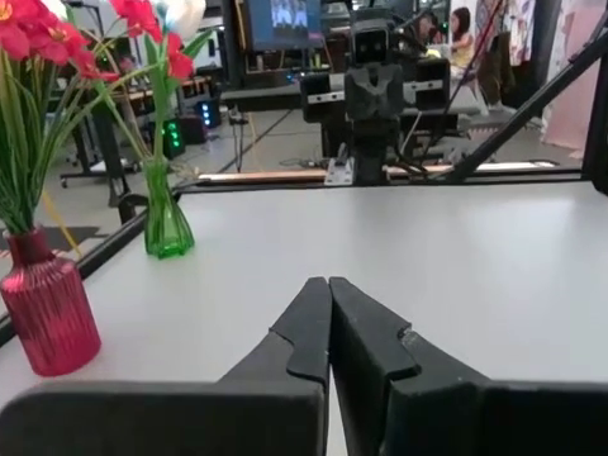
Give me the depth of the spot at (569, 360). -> 0.322m
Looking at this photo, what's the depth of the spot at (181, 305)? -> 0.433m
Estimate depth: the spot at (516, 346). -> 0.341m
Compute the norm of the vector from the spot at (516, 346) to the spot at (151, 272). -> 0.405m
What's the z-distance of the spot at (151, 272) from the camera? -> 0.508m
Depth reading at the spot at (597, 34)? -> 0.614m
